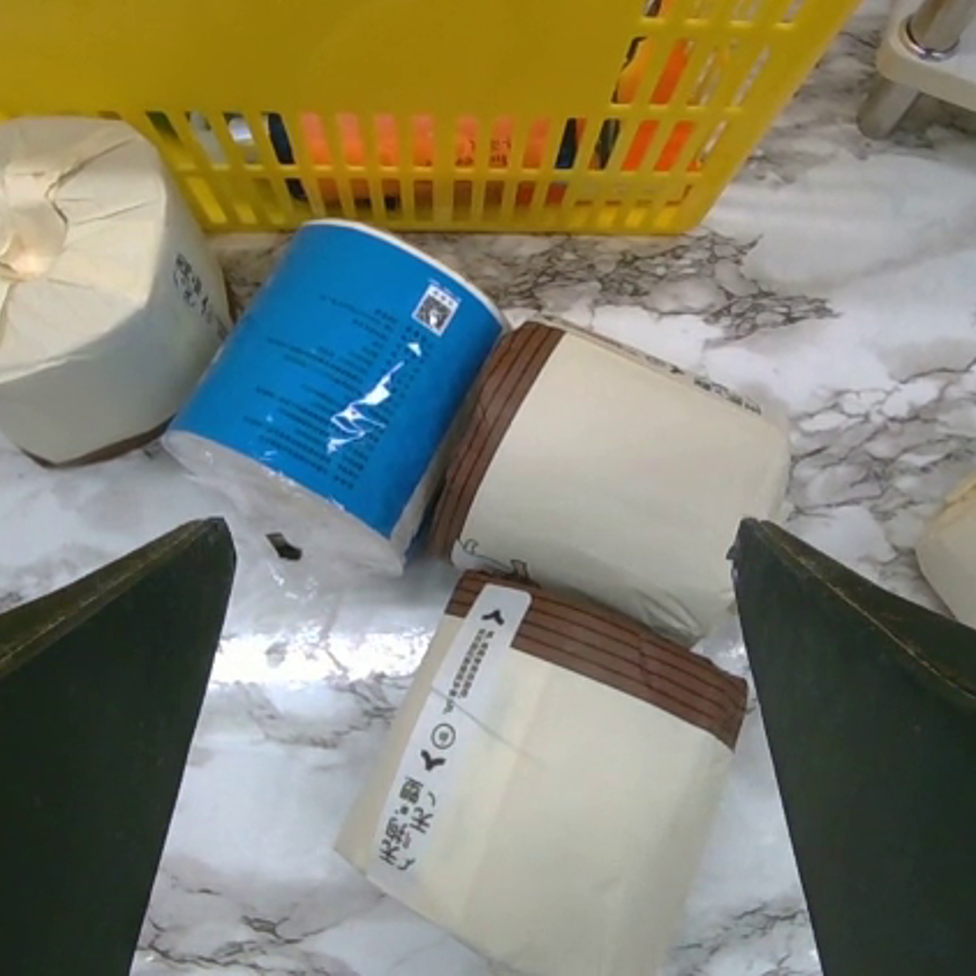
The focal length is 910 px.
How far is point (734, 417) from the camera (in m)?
0.325
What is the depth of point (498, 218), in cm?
44.5
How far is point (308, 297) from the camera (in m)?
0.333
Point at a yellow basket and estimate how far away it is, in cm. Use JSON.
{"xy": [540, 49], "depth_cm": 31.8}
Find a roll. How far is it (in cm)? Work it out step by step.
Position in the image: (607, 468)
Edge pixels: (578, 593), (658, 361)
Apparent size = sqrt((658 - 578)^2 + (593 - 361)^2) = 245 px
Actual size ≈ 8.9 cm
Depth = focal length * actual size / apparent size = 910 * 8.9 / 245 = 33.1 cm
